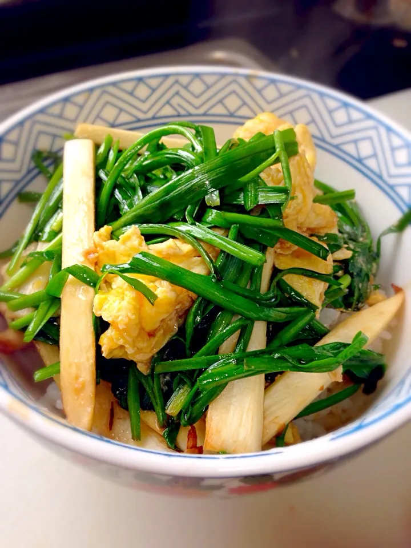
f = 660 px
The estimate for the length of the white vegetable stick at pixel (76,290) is 2.8 inches.
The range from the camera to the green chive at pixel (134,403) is 6.7 inches.
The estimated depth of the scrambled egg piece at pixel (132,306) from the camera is 6.0 inches.
